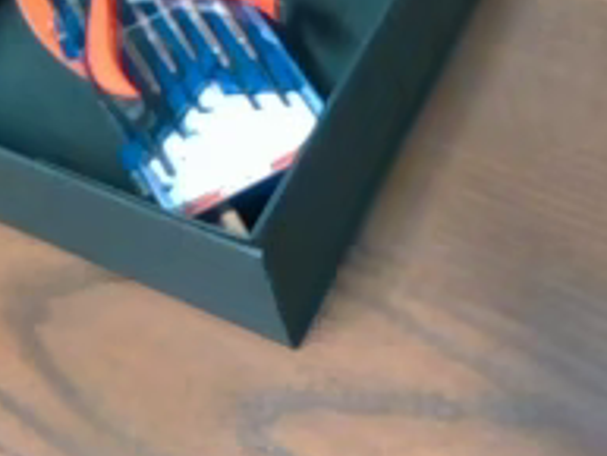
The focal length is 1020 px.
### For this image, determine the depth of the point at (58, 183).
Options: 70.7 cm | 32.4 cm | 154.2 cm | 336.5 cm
32.4 cm

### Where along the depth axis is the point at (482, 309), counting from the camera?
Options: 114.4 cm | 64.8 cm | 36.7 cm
36.7 cm

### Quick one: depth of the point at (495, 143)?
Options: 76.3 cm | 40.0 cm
40.0 cm

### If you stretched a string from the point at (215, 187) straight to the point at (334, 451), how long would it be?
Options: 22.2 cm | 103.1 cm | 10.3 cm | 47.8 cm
10.3 cm

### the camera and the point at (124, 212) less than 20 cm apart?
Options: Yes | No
No

